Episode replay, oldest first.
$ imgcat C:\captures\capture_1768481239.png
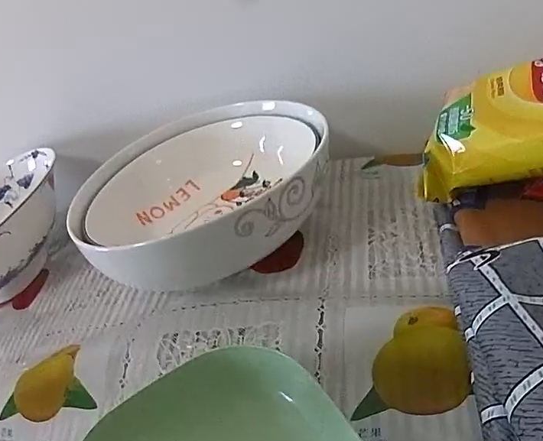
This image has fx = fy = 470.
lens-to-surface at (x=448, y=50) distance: 375 millimetres.
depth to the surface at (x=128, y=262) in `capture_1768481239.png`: 272 millimetres.
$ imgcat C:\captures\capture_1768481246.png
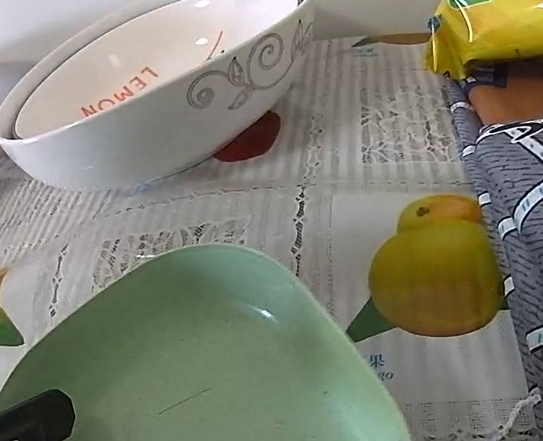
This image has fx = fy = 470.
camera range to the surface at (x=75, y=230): 247 millimetres.
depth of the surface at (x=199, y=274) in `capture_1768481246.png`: 172 millimetres.
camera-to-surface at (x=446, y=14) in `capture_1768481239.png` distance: 359 millimetres.
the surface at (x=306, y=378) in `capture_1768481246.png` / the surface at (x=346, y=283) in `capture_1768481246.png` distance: 42 millimetres.
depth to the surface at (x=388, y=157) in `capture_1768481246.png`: 227 millimetres.
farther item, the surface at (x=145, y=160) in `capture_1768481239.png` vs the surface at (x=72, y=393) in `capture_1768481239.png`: The surface at (x=145, y=160) in `capture_1768481239.png`.
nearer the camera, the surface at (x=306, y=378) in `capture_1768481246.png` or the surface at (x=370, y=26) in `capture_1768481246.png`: The surface at (x=306, y=378) in `capture_1768481246.png`.
